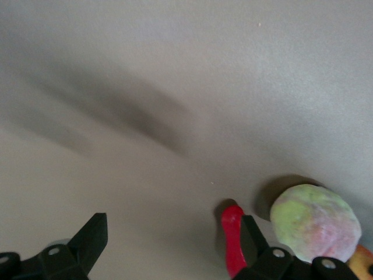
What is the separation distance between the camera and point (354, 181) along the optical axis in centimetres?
24.5

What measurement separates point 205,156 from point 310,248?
12.7 cm

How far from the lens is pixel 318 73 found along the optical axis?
19.1cm

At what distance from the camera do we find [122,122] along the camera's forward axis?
0.681 ft

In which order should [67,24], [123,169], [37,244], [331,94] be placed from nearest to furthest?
[67,24], [331,94], [123,169], [37,244]

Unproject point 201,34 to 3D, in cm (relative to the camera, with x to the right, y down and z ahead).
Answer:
(1.1, -8.4, 17.6)

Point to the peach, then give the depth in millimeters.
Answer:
[315,222], 200 millimeters

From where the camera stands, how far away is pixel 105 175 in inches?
9.18

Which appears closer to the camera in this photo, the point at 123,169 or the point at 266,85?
the point at 266,85

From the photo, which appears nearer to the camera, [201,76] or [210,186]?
[201,76]

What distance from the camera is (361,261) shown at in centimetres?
24.8

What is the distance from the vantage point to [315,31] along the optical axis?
17.7 centimetres

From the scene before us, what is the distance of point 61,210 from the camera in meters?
0.253

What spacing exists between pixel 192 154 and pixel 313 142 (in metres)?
0.121

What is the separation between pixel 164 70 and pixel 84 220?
0.197 metres

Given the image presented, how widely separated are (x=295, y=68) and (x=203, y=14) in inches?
3.50

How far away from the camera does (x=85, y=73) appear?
0.614ft

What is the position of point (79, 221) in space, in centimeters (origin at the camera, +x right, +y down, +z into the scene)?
(-12.7, 9.2, 26.2)
